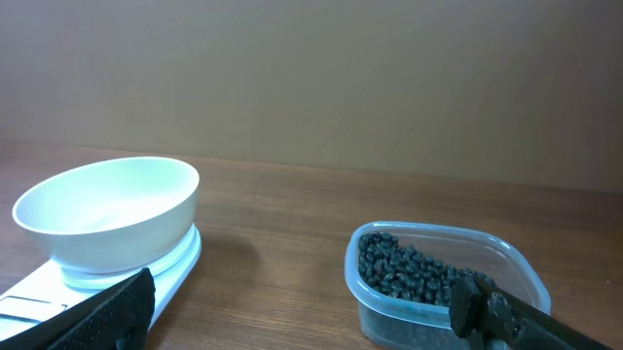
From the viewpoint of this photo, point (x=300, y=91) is 58.9 cm away.
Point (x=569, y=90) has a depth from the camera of 51.3 cm.
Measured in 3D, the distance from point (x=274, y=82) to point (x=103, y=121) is 40.4 cm.
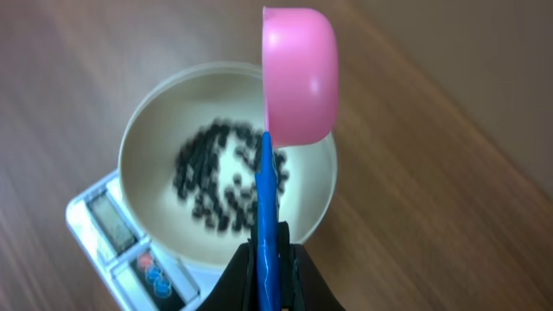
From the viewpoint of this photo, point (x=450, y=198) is 35.2 cm away.
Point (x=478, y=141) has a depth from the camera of 38.8 cm.
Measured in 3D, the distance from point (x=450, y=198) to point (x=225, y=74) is 31.2 cm.
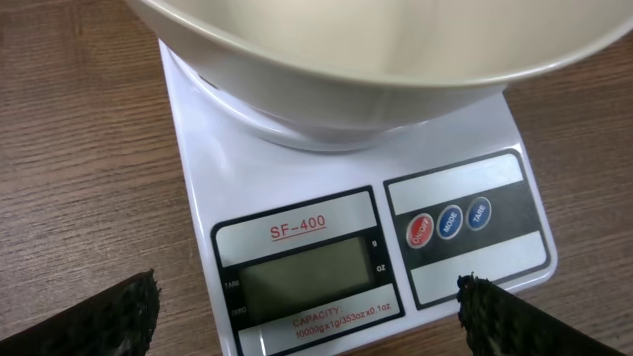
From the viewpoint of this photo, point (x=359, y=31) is 13.8 cm away.
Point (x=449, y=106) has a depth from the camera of 7.6 cm.
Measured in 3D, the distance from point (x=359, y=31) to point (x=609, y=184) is 16.3 cm.
